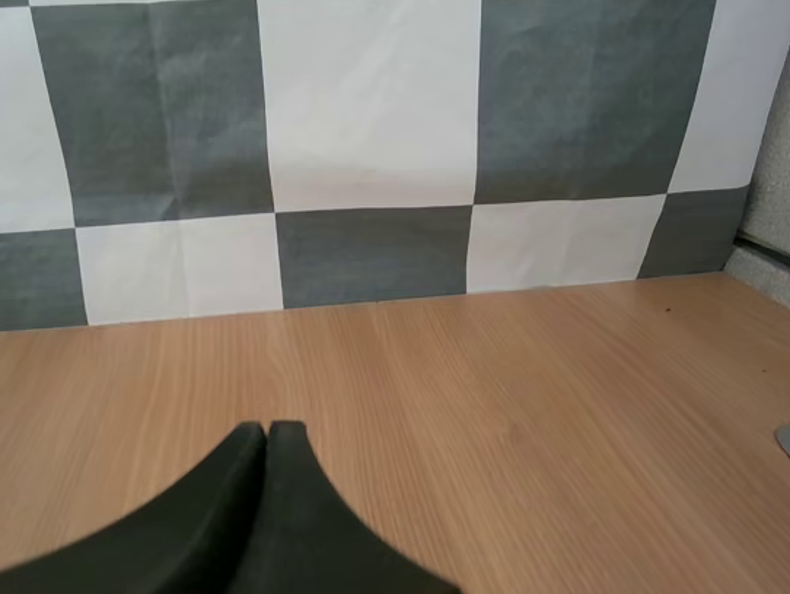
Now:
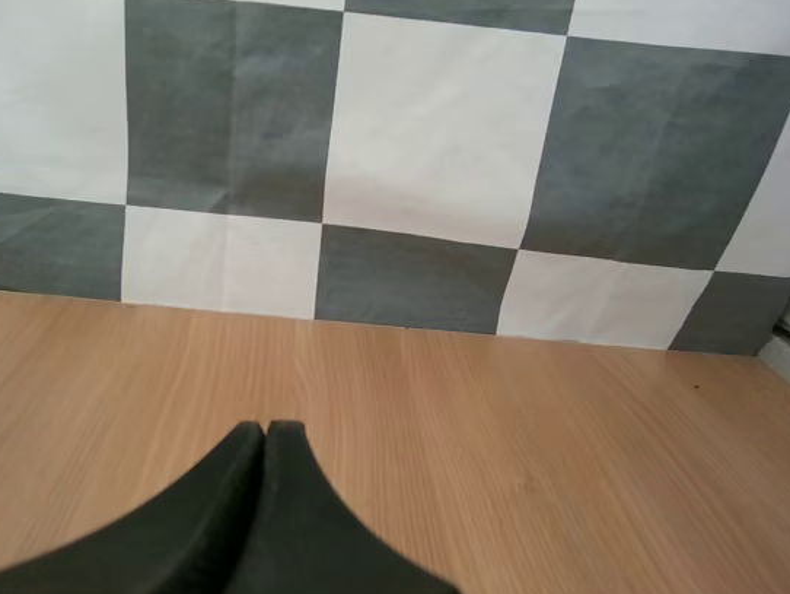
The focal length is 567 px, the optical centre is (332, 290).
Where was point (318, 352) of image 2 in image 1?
[291, 340]
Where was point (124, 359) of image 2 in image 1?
[98, 381]
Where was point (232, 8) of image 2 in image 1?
[144, 11]
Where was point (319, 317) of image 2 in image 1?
[289, 306]
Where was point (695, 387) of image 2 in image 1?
[667, 310]
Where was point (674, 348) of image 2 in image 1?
[642, 276]
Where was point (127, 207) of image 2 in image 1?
[77, 230]
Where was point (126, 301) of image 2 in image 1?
[93, 324]
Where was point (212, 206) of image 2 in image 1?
[162, 214]
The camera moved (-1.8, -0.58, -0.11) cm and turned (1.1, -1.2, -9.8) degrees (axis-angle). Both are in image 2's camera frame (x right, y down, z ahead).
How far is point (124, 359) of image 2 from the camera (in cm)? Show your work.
Match in image 1: (98, 381)
Lens distortion: small
Corrected for the turn = (98, 381) rotated by (-1.1, 1.2, 9.8) degrees = (98, 351)
Parallax in x = 98 − 124 = -26 px
Pixels from centre = 98 − 332 = -234 px
Depth = (focal length × move right − pixels from centre × move ahead) / parallax = (567 × (-1.8) − (-234) × (-0.11)) / (-26) = (-1020.6 − 25.74) / (-26) = -1046.34 / (-26) = 40.2 cm
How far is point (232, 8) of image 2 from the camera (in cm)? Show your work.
Match in image 1: (144, 11)
Lens distortion: small
Corrected for the turn = (144, 11) rotated by (-1.1, 1.2, 9.8) degrees = (207, 0)
Parallax in x = 207 − 232 = -25 px
Pixels from centre = 207 − 332 = -125 px
Depth = (focal length × move right − pixels from centre × move ahead) / parallax = (567 × (-1.8) − (-125) × (-0.11)) / (-25) = (-1020.6 − 13.75) / (-25) = -1034.35 / (-25) = 41.4 cm
